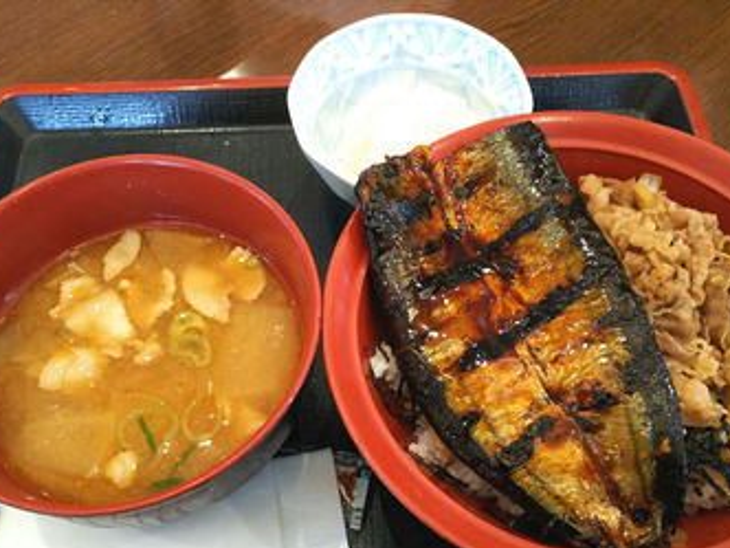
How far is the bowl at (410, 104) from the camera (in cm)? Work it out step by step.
Edges: (302, 153), (507, 47)
True size ≈ 10.5 cm
Size in the image = √((507 − 302)² + (153 − 47)²) = 231 px
Focal length ≈ 690 px
Distance = focal length × true size ÷ size in the image = 690 × 10.5 ÷ 231 = 31.4 cm
